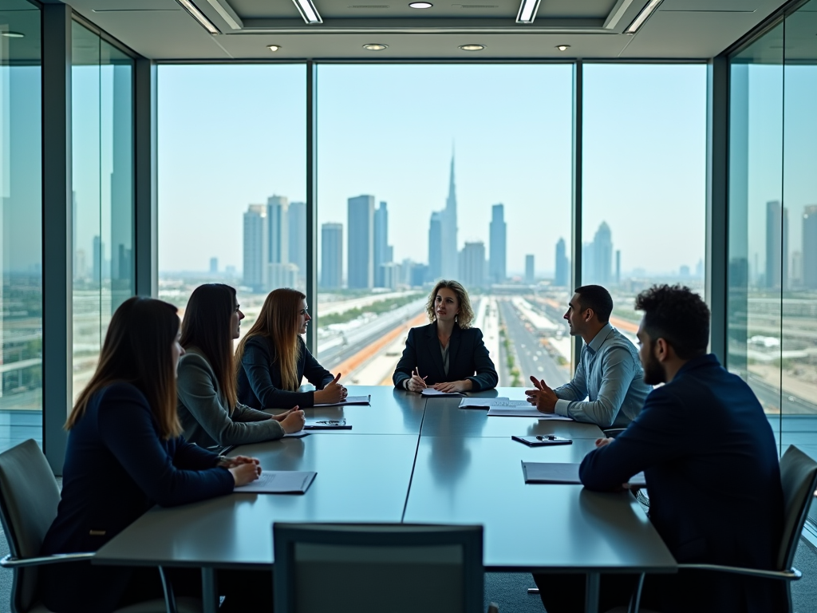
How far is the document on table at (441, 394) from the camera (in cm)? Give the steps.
Edges: (420, 393), (464, 393)
True size ≈ 25.2 cm
Apparent size = 464 - 420 = 44 px
Focal length ≈ 820 px
Depth = focal length * true size / apparent size = 820 * 25.2 / 44 = 469.6 cm
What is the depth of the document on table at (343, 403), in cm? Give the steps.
Edges: (314, 404), (370, 401)
True size ≈ 30.3 cm
Apparent size = sqrt((370 - 314)^2 + (404 - 401)^2) = 56 px
Depth = focal length * true size / apparent size = 820 * 30.3 / 56 = 443.7 cm
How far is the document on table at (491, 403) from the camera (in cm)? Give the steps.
Edges: (459, 403), (530, 403)
True size ≈ 37.5 cm
Apparent size = 530 - 459 = 71 px
Depth = focal length * true size / apparent size = 820 * 37.5 / 71 = 433.1 cm
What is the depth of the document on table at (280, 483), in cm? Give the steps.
Edges: (234, 488), (307, 489)
True size ≈ 23.9 cm
Apparent size = sqrt((307 - 234)^2 + (489 - 488)^2) = 73 px
Depth = focal length * true size / apparent size = 820 * 23.9 / 73 = 268.5 cm
